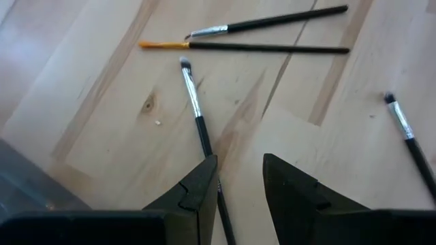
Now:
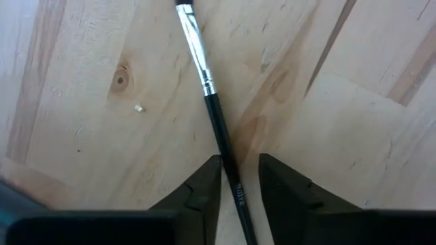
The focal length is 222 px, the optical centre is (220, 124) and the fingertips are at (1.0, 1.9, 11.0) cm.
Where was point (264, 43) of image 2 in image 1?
[237, 88]
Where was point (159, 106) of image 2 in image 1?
[170, 122]
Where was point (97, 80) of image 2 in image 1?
[133, 104]
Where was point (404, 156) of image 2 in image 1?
[324, 157]
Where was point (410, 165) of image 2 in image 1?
[329, 163]
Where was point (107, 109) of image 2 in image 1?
[136, 122]
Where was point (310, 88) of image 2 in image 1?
[264, 114]
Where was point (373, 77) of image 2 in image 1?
[299, 110]
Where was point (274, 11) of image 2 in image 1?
[242, 73]
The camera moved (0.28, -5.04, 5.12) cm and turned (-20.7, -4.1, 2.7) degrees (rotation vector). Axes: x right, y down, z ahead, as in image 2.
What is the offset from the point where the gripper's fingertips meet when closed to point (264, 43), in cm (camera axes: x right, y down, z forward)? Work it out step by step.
Same point in image 1: (237, 88)
Lens distortion: small
With the camera's turn undone = (237, 88) rotated by (20.7, 4.1, -2.7) degrees = (253, -6)
Shift in y = -6 - 43 = -49 px
Pixels from centre = -6 - 124 = -130 px
Depth = (focal length · move down - pixels from centre · move ahead) / shift = (222 · (-5.04) - (-130) · 5.12) / (-49) = (-1118.88 - (-665.6)) / (-49) = -453.28 / (-49) = 9.3 cm
Right of the camera = (x - centre x) · depth / focal length = (264 - 220) · 9.3 / 222 = 1.8 cm
Down from the camera = (y - centre y) · depth / focal length = (43 - 124) · 9.3 / 222 = -3.4 cm
From the fingertips = (right, down, depth) - fingertips = (1.8, -3.4, 9.3) - (1.0, 1.9, 11.0) = (0.8, -5.3, -1.7) cm
Between the fingers? no
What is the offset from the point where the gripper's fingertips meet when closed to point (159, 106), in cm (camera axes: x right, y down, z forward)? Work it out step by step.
Same point in image 1: (170, 122)
Lens distortion: small
With the camera's turn undone = (170, 122) rotated by (20.7, 4.1, -2.7) degrees = (182, 41)
Shift in y = 41 - 106 = -65 px
Pixels from centre = 41 - 124 = -83 px
Depth = (focal length · move down - pixels from centre · move ahead) / shift = (222 · (-5.04) - (-83) · 5.12) / (-65) = (-1118.88 - (-424.96)) / (-65) = -693.92 / (-65) = 10.7 cm
Right of the camera = (x - centre x) · depth / focal length = (159 - 220) · 10.7 / 222 = -2.9 cm
Down from the camera = (y - centre y) · depth / focal length = (106 - 124) · 10.7 / 222 = -0.9 cm
From the fingertips = (right, down, depth) - fingertips = (-2.9, -0.9, 10.7) - (1.0, 1.9, 11.0) = (-3.9, -2.8, -0.3) cm
Between the fingers? no
